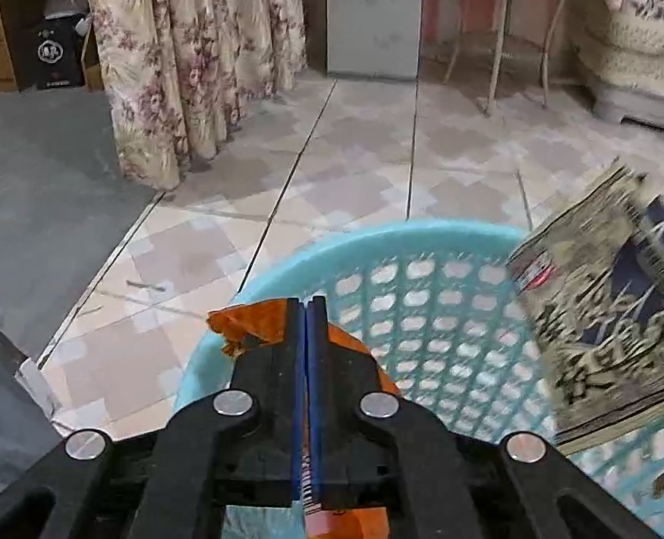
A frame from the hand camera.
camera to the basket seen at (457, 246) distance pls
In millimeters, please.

274 millimeters.

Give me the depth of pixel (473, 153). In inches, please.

50.5 inches.

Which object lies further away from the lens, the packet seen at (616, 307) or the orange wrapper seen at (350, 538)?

The packet.

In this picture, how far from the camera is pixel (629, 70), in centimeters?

129.6 centimeters.

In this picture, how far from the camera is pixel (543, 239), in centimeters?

22.8 centimeters.

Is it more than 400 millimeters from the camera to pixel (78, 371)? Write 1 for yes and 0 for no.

1

